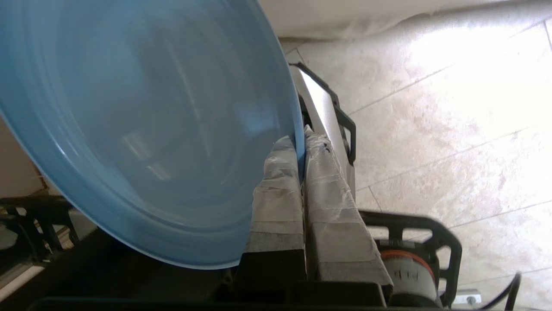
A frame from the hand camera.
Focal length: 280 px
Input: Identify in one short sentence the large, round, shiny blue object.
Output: It is a blue plate with a raised rim.
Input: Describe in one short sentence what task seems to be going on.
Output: A gripper seems to be picking up or moving a dish by its rim.
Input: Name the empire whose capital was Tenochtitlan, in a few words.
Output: The Aztec Empire
Input: How far back from the lens is the plate at pixel x=142, y=125?
Output: 19.0 cm
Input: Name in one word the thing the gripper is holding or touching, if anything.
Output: Plate
